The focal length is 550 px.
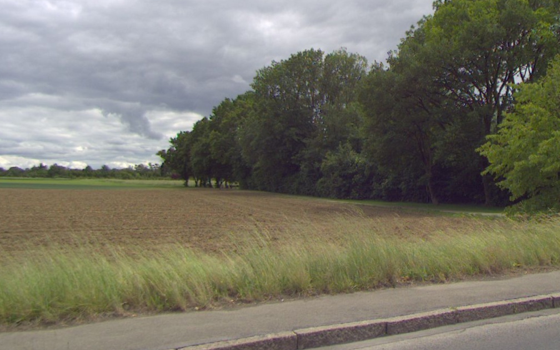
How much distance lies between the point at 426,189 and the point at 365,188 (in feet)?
40.5

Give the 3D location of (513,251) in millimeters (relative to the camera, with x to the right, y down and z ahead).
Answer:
(4067, 1283, 9087)

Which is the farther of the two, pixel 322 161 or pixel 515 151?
pixel 322 161

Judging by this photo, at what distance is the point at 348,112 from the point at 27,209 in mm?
45055

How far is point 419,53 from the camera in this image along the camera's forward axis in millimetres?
47013

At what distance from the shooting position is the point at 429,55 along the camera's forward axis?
4438cm

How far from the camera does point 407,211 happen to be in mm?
40925

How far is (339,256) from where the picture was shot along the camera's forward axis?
7.88m

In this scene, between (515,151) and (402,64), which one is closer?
(515,151)

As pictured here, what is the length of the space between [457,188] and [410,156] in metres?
6.68

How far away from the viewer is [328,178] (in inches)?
2814

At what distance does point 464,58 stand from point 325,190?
102ft

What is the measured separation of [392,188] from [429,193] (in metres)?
10.2

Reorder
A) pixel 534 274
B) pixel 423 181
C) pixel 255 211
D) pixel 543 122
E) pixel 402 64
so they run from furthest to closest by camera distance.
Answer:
1. pixel 423 181
2. pixel 402 64
3. pixel 255 211
4. pixel 543 122
5. pixel 534 274

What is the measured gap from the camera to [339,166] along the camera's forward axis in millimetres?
69660

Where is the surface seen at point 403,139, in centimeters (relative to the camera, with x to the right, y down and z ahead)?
(1204, -329, 5190)

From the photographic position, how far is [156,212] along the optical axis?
1642 inches

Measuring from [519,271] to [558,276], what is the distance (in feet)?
2.35

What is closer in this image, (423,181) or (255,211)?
(255,211)

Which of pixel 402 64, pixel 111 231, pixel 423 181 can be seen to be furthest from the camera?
pixel 423 181

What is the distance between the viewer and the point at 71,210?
41523 millimetres

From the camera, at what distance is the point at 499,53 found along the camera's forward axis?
42522 mm

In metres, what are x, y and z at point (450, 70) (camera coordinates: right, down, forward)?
(16.99, -10.03, 52.46)
